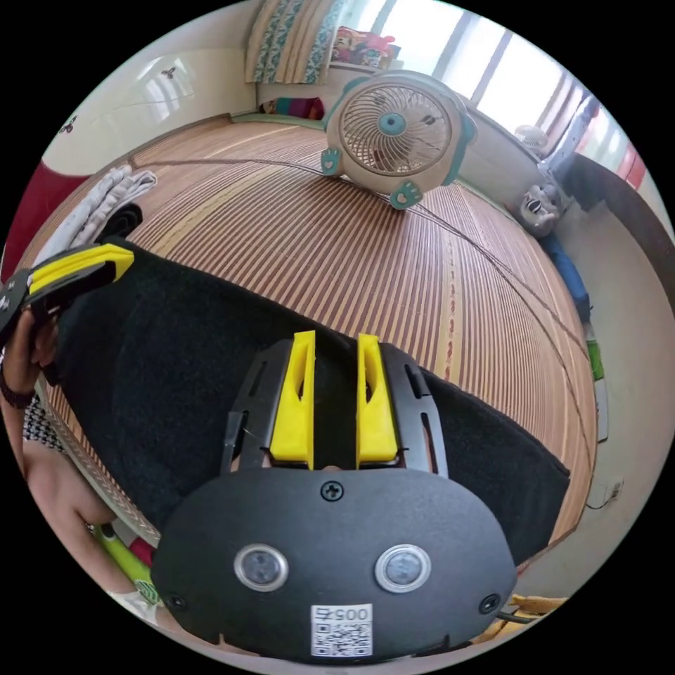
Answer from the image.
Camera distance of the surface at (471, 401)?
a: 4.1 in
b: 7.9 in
b
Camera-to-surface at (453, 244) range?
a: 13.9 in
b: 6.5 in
a
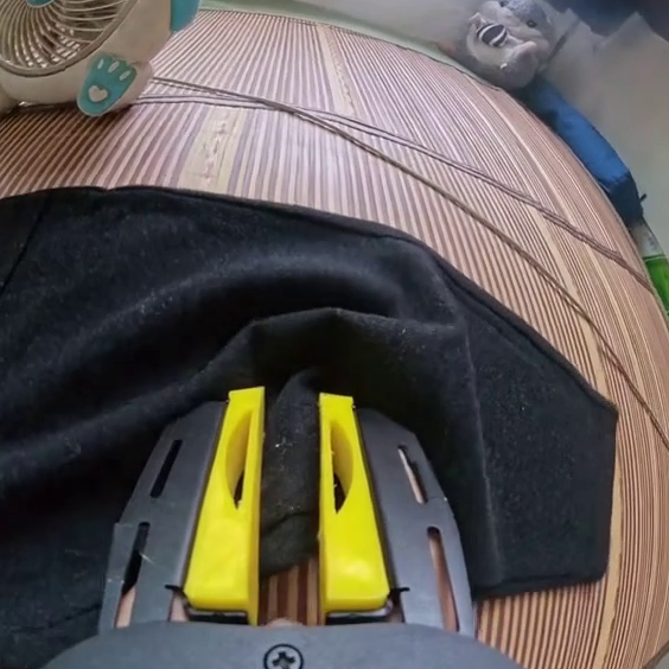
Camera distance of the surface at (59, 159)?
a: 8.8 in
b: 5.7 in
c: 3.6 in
a
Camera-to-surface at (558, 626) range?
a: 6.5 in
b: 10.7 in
a
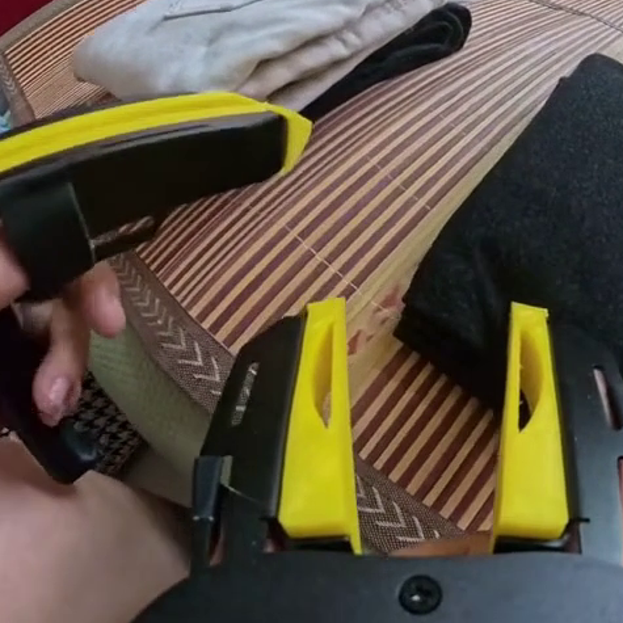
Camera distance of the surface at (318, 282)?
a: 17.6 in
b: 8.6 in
b
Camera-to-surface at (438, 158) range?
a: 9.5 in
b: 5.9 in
a
